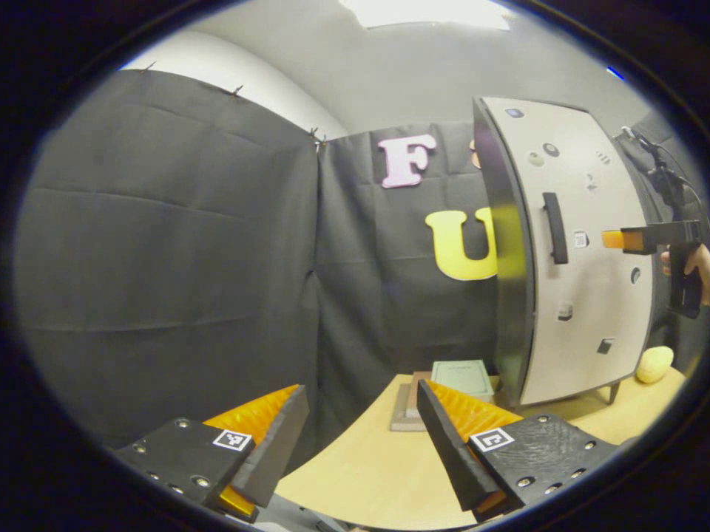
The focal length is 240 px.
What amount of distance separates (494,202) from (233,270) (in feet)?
3.08

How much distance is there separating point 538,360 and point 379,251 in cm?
85.0

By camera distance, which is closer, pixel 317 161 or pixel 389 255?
pixel 389 255

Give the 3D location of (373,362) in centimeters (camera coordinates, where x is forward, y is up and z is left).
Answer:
(107.3, -54.0, -8.7)

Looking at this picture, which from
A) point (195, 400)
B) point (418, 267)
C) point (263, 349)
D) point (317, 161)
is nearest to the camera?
point (195, 400)

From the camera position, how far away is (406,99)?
1.97m

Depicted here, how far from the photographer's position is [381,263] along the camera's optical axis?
3.551 ft

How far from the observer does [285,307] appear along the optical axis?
3.243ft

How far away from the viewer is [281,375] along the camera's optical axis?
87.9 cm

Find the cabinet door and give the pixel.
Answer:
(586,251)

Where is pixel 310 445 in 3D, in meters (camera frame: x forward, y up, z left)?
(0.903, -1.096, 0.252)

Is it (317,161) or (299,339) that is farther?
(317,161)

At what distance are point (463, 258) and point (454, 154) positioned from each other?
2.074 feet

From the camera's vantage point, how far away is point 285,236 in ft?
3.44

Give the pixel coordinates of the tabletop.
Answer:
[364, 473]

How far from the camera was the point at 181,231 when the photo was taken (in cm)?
59.3

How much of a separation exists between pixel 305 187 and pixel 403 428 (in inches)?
51.47

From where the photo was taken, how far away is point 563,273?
1.126 ft

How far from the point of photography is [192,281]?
0.62 metres
